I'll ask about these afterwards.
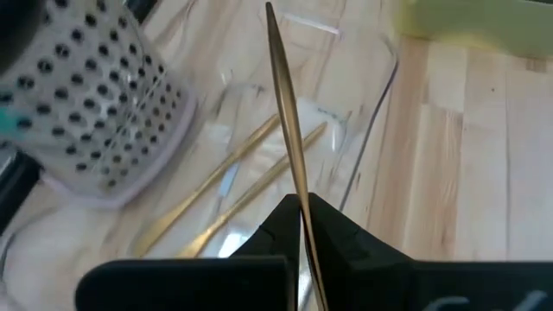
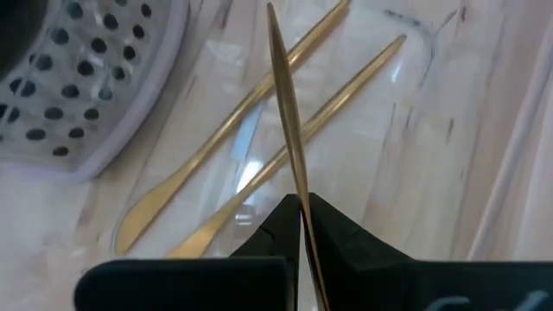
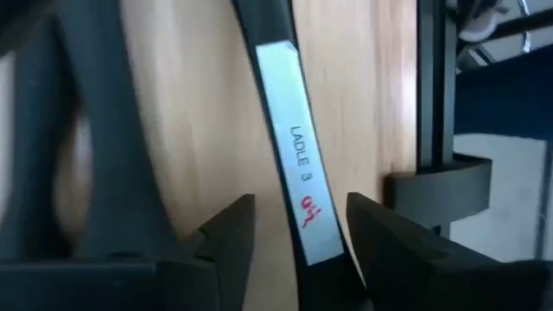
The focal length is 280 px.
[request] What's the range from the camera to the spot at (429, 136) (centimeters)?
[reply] 14.9 centimetres
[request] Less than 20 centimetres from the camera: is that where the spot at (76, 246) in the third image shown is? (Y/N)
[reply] Y
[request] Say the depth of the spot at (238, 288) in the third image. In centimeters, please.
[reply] 7.6 centimetres
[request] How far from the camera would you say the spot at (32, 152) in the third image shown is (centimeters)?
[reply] 9.1 centimetres
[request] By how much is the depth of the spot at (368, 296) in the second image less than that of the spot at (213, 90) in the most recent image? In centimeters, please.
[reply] 6.5 centimetres
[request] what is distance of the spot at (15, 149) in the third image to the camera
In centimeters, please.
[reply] 8.9 centimetres
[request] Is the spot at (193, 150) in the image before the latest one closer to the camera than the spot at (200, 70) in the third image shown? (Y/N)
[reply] N
